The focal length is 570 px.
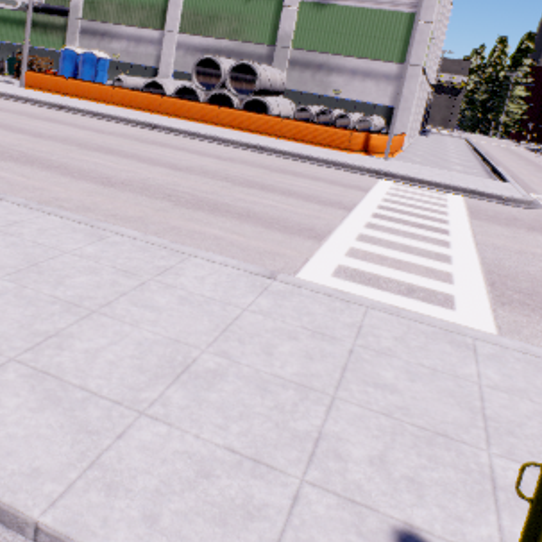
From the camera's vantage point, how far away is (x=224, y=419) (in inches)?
184

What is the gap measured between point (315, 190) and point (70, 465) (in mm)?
14006

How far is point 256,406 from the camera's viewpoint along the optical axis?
4939 mm

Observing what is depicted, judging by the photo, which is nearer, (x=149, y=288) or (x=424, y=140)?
(x=149, y=288)

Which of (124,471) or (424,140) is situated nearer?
(124,471)

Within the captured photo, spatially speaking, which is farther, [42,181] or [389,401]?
[42,181]

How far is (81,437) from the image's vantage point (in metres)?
4.05

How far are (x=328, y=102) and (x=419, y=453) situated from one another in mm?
33110

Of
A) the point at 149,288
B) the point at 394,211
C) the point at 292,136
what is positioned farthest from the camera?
the point at 292,136

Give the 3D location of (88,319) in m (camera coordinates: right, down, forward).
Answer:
(-1.85, 0.47, 5.69)

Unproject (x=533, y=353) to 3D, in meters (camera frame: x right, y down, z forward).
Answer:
(3.00, 0.88, 7.37)

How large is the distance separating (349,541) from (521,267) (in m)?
10.2

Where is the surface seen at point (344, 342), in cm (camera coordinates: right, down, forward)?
(75, 72, 653)

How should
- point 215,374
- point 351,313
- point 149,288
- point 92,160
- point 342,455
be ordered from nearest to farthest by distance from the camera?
1. point 342,455
2. point 215,374
3. point 149,288
4. point 351,313
5. point 92,160

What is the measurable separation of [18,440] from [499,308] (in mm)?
7881

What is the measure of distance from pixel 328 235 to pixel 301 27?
26.8 metres

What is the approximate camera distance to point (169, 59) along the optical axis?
122 feet

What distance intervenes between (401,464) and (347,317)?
2.70m

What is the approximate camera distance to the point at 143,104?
95.1 feet

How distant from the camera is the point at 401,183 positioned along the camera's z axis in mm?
22036

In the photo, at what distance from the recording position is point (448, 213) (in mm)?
17397

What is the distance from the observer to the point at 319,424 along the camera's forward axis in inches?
194

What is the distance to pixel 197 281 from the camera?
7.31 m
